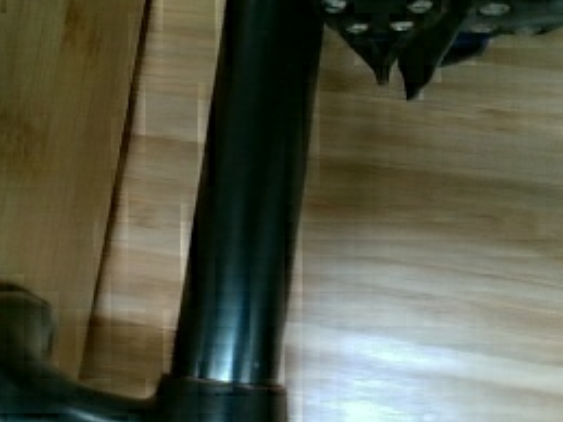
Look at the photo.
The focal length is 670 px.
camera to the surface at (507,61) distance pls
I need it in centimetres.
21.0 cm

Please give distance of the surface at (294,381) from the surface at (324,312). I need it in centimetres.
2.2 cm

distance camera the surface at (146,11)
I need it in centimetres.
21.5 cm

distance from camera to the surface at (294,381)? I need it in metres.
0.200 m

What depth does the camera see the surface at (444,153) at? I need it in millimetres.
207 mm

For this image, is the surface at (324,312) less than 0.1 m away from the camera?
no

